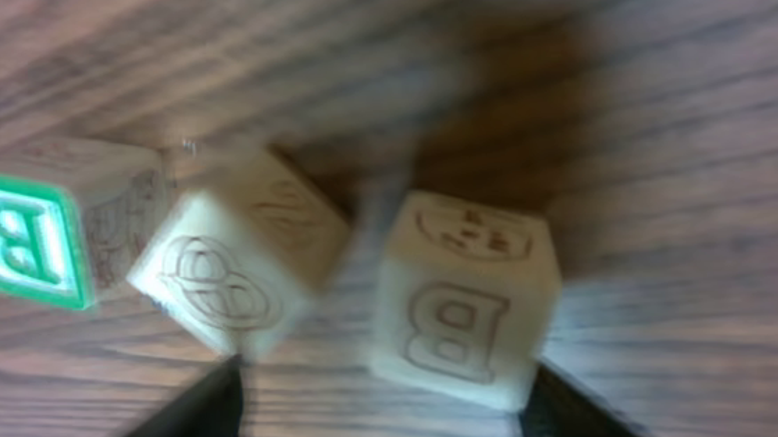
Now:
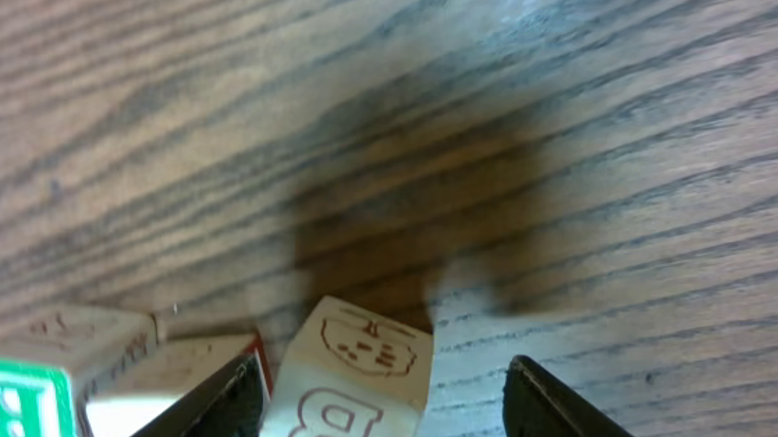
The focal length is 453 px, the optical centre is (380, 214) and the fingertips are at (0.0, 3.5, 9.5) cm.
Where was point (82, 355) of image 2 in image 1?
[86, 179]
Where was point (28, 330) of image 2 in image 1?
[21, 152]
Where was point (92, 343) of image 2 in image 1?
[95, 168]
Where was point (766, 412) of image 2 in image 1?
out of view
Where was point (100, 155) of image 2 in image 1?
out of view
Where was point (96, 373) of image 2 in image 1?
[104, 201]
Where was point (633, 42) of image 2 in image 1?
out of view
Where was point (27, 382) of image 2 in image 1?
[27, 203]
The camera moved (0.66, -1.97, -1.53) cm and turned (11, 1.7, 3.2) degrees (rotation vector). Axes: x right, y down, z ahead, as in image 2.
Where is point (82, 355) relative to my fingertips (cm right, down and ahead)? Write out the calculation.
In image 1: (86, 179)
Lens distortion: small
Corrected for the turn = (86, 179) rotated by (-11, -1.7, -3.2) degrees = (65, 284)
Shift in y = 284 - 355 = -71 px
Pixels from centre = 284 - 214 = 70 px
Depth = (focal length * move down - pixels from centre * move ahead) / shift = (453 * (-1.97) - 70 * (-1.53)) / (-71) = (-892.41 - (-107.1)) / (-71) = -785.31 / (-71) = 11.1 cm
Right of the camera = (x - centre x) * depth / focal length = (82 - 380) * 11.1 / 453 = -7.3 cm
Down from the camera = (y - centre y) * depth / focal length = (355 - 214) * 11.1 / 453 = 3.5 cm
From the fingertips = (right, down, depth) - fingertips = (-7.3, 3.5, 11.1) - (0.0, 3.5, 9.5) = (-7.3, 0.0, 1.6) cm
Between the fingers? no
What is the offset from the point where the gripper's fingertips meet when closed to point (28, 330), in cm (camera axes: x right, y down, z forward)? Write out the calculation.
In image 1: (21, 152)
Lens distortion: small
Corrected for the turn = (21, 152) rotated by (-11, -1.7, -3.2) degrees = (-1, 260)
Shift in y = 260 - 330 = -70 px
Pixels from centre = 260 - 214 = 46 px
Depth = (focal length * move down - pixels from centre * move ahead) / shift = (453 * (-1.97) - 46 * (-1.53)) / (-70) = (-892.41 - (-70.38)) / (-70) = -822.03 / (-70) = 11.7 cm
Right of the camera: about -9.2 cm
Down from the camera: about 3.1 cm
From the fingertips = (right, down, depth) - fingertips = (-9.2, 3.1, 11.7) - (0.0, 3.5, 9.5) = (-9.2, -0.4, 2.2) cm
Between the fingers? no
